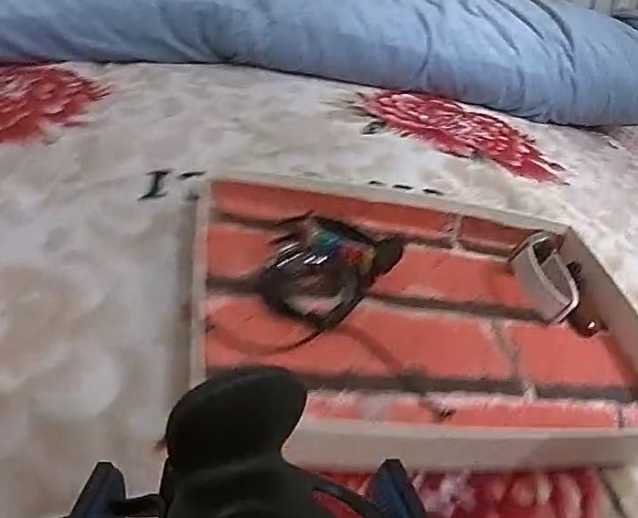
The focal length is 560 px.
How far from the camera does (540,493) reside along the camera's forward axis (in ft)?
0.898

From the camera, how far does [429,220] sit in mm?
464

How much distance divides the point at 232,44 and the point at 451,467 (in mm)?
636

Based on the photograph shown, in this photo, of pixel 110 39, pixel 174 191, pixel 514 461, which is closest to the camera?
pixel 514 461

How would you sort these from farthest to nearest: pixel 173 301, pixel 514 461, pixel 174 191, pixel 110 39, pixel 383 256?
pixel 110 39 → pixel 174 191 → pixel 383 256 → pixel 173 301 → pixel 514 461

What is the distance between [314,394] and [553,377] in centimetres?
17.2

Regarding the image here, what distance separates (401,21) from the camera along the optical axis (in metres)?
0.799

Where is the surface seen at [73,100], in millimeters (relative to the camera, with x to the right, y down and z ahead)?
(-270, -188, 580)

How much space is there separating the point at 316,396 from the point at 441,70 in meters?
0.656

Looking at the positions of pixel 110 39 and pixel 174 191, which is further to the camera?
pixel 110 39

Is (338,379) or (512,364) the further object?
(512,364)

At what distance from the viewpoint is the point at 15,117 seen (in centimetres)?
51.2

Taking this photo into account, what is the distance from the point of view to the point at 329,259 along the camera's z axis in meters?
0.377

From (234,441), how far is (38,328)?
0.774ft

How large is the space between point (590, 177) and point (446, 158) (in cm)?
27.9

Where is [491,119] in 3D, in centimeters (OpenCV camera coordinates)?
(26.4, -21.6, 81.9)

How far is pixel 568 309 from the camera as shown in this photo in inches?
15.35

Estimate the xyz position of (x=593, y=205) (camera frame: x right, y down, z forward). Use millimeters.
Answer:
(335, -74, 630)

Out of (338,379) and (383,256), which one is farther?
(383,256)

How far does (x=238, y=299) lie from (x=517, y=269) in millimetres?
216

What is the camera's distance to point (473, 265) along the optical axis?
1.449ft

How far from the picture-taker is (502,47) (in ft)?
2.743

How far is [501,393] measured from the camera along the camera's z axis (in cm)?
32.6
